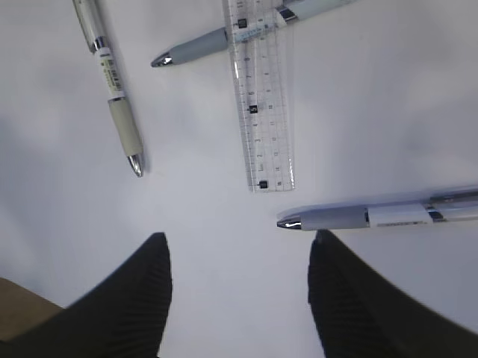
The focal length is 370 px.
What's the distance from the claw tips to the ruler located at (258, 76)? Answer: 131mm
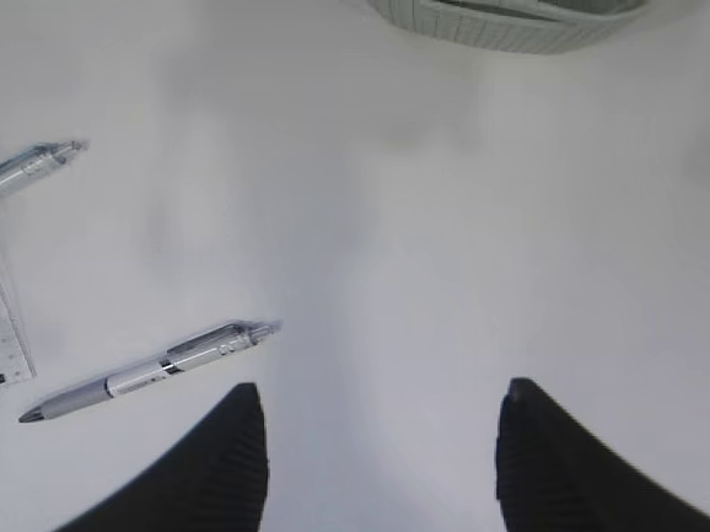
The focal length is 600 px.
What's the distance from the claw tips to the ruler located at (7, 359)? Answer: 308mm
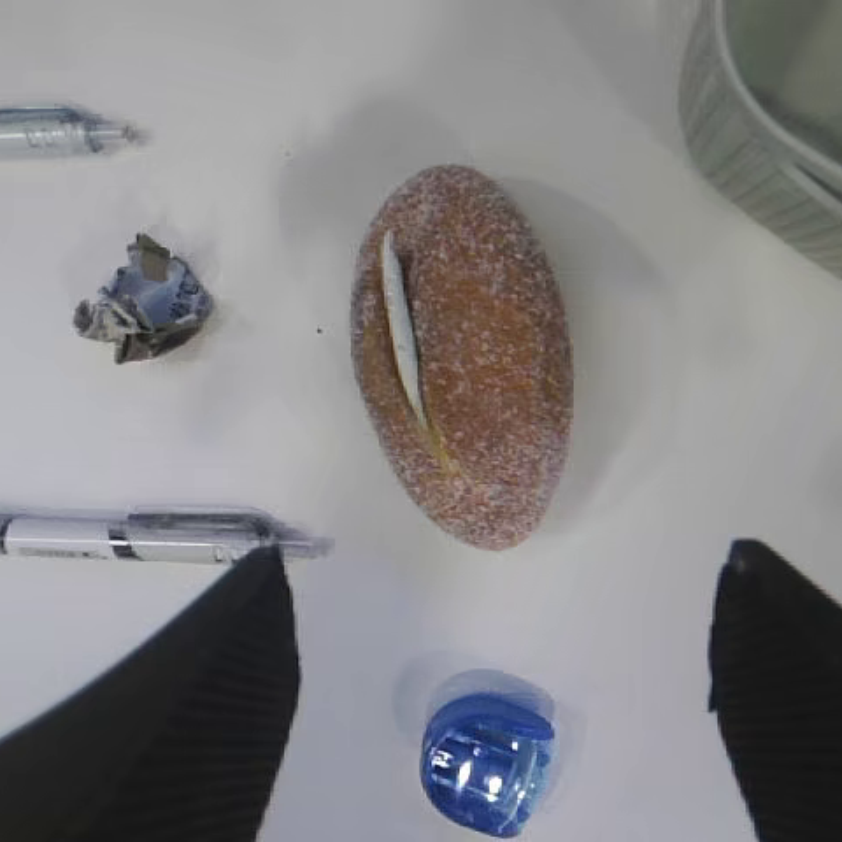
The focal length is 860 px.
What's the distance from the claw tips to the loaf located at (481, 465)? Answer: 121mm
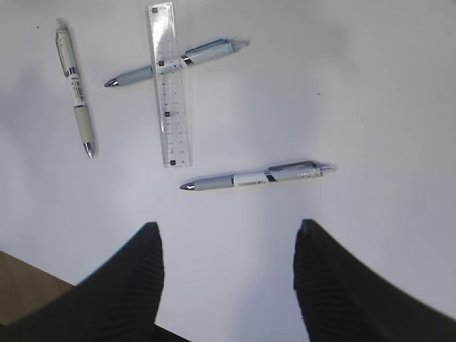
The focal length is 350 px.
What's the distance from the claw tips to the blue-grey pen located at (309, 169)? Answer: 219mm
